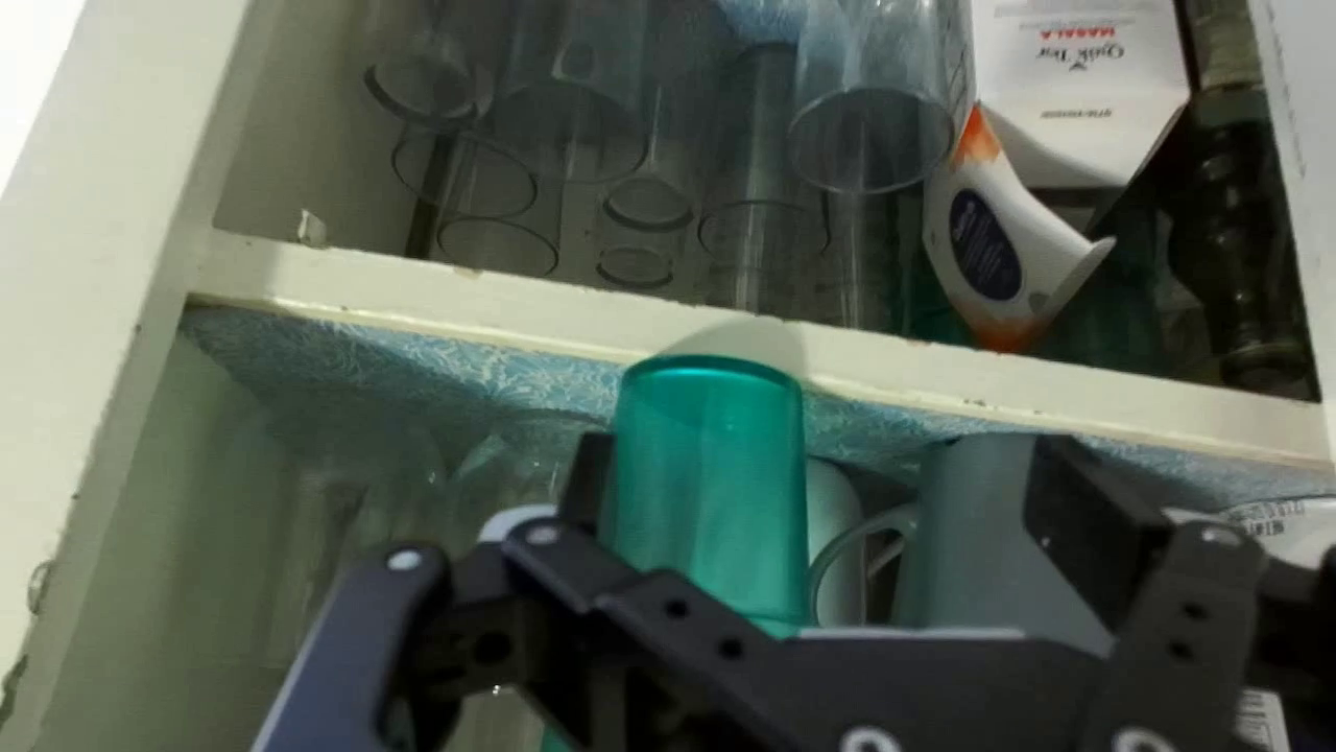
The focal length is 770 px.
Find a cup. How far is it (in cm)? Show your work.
Position in the image: (869, 132)
Edges: (794, 97), (946, 97)
Apparent size = 946 - 794 = 152 px
True size ≈ 7.7 cm
Distance = focal length * true size / apparent size = 770 * 7.7 / 152 = 39.0 cm
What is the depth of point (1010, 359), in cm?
27.7
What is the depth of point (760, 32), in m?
0.508
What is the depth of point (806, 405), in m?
0.286
